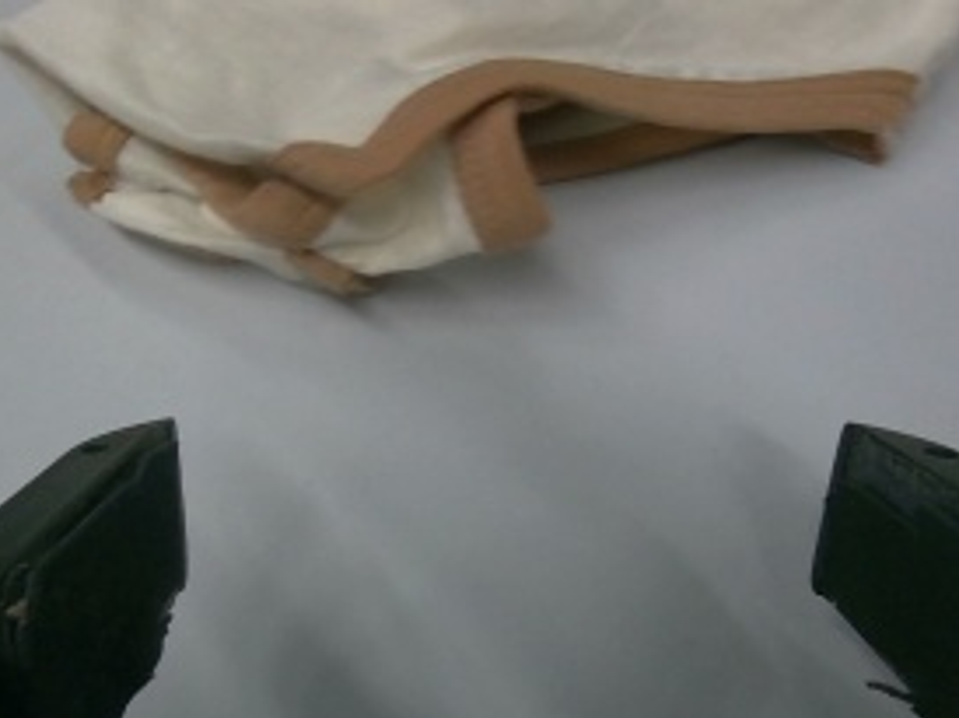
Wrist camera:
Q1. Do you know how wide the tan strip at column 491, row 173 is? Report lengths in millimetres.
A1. About 11 millimetres.

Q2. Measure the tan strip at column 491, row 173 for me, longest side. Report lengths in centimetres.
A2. 2.3 centimetres, roughly.

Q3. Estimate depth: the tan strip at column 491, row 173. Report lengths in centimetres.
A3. It's about 12.2 centimetres away.

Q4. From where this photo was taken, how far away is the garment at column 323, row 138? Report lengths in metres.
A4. Maybe 0.126 metres.

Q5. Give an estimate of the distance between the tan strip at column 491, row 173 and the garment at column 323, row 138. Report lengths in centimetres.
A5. ~2.9 centimetres

